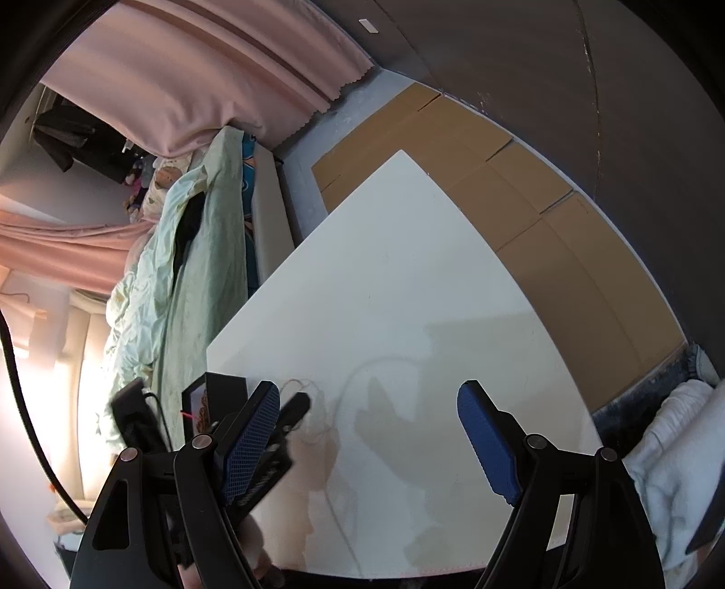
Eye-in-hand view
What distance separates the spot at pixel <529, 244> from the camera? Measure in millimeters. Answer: Maybe 559 mm.
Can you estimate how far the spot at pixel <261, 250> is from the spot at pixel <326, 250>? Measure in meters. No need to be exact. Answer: My estimate is 0.56 m.
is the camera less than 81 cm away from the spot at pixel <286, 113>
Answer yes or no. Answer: No
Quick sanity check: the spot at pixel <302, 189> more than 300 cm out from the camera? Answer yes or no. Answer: No
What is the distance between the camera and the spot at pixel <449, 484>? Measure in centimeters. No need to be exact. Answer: I'd estimate 16 cm.
